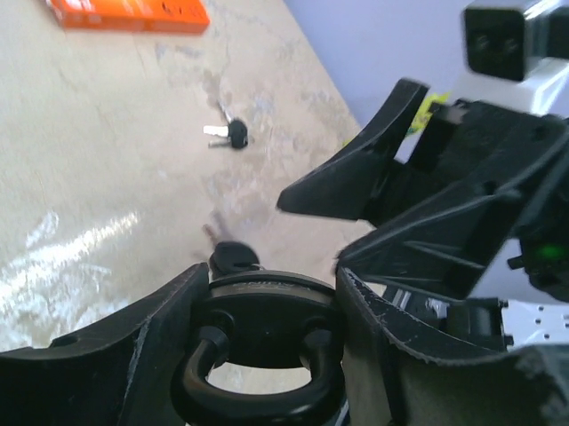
Depth estimate for the point at <125, 17>, please. Answer in centimeters. Leave out the unit.

35.8

i need the depth for the point at <51, 90>
Answer in centimeters. Leave out the unit.

30.6

I want to know how far the point at <116, 144> is from the camera. Answer in centimeters. Leave out the unit.

33.1

Find the distance between the point at <472, 313> and the point at <51, 90>. Answer in centimeters. Leave out the unit.

53.6

I need to know: is the point at <472, 313> nearer the camera than the point at <57, 45> is? Reply YES or NO.

NO

